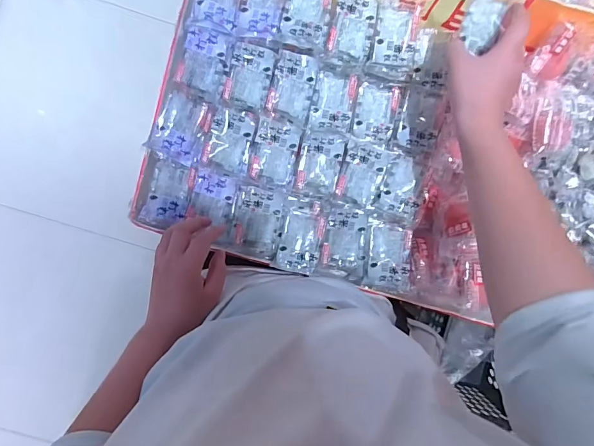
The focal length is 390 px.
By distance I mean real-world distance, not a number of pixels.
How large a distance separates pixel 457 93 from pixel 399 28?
177 mm

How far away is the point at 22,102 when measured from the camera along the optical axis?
1.567m

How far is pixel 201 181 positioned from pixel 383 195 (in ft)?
0.890

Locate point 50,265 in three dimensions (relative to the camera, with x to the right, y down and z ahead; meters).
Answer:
(-1.175, 0.202, 1.829)

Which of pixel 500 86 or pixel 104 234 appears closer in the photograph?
pixel 500 86

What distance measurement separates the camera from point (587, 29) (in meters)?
0.533

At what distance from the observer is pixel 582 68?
564mm

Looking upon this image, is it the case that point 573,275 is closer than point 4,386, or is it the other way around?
point 573,275

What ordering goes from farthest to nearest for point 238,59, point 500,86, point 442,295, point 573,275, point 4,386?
point 4,386
point 442,295
point 238,59
point 500,86
point 573,275

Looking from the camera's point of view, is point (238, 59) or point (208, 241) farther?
point (238, 59)

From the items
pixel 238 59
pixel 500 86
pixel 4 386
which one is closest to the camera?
pixel 500 86

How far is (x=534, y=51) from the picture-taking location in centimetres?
56.7

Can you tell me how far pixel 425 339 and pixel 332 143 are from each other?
1.005 ft

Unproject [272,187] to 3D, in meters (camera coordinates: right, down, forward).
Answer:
(-0.037, -0.053, 0.576)

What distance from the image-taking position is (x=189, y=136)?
0.566 m

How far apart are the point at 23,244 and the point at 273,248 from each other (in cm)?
165.4

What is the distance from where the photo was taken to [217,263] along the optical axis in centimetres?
48.4

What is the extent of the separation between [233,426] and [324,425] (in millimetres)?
60

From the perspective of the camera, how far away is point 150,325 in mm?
447

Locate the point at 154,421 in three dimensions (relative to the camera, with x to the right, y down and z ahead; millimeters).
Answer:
(-114, 159, 309)

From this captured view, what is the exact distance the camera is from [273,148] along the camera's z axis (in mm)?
571

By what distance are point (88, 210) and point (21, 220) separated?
10.97 inches

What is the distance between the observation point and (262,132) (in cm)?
57.1
